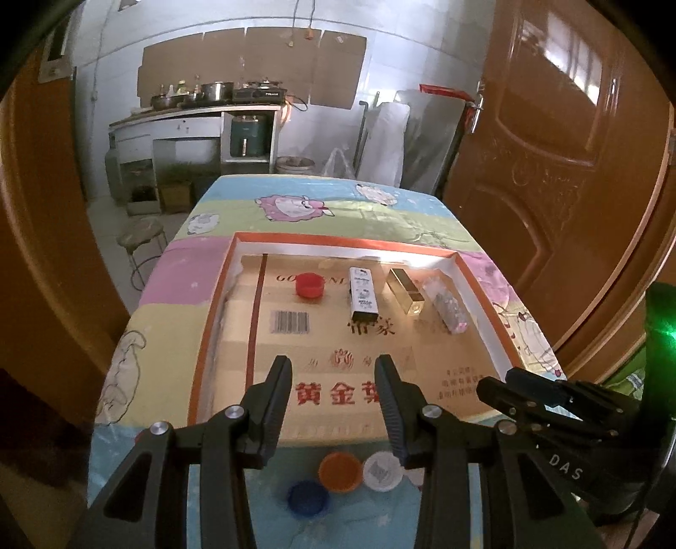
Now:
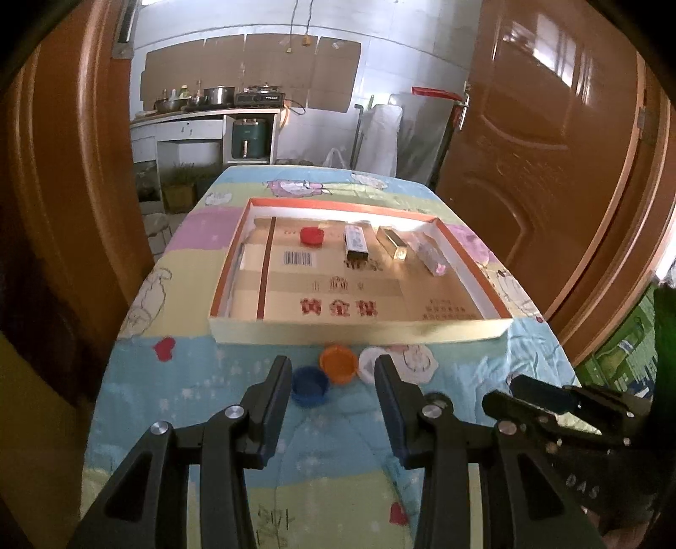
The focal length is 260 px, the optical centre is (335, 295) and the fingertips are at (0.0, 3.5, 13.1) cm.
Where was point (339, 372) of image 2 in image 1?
[340, 483]
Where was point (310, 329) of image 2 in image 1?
[307, 425]
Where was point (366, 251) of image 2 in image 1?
[376, 310]
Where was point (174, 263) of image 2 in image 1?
[148, 324]
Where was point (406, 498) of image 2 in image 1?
out of view
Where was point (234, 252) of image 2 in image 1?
[216, 313]
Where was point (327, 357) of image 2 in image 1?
[326, 465]
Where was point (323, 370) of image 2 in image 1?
[321, 483]
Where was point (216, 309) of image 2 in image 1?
[196, 397]
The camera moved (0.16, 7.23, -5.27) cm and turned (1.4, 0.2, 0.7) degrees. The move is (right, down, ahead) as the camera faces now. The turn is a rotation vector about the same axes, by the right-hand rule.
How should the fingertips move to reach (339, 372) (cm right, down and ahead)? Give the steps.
Match in image 1: (340, 483)
Lens distortion: too large to triangulate
Depth ~ 19.2 cm
Right of the camera ~ 0.3 cm
Down from the camera ~ 5.9 cm
From the fingertips = (right, down, depth) - fingertips = (0.3, 5.9, 19.2) - (0.0, 3.5, 13.1) = (0.3, 2.4, 6.1) cm
Between the fingers? no
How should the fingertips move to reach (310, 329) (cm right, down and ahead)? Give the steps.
Match in image 1: (307, 425)
Lens distortion: too large to triangulate
Depth ~ 19.7 cm
Right of the camera = (x - centre x) * depth / focal length = (310 - 335) * 19.7 / 260 = -1.9 cm
Down from the camera = (y - centre y) * depth / focal length = (329 - 295) * 19.7 / 260 = 2.6 cm
From the fingertips = (right, down, depth) - fingertips = (-1.9, 2.6, 19.7) - (0.0, 3.5, 13.1) = (-1.9, -0.9, 6.6) cm
Between the fingers? no
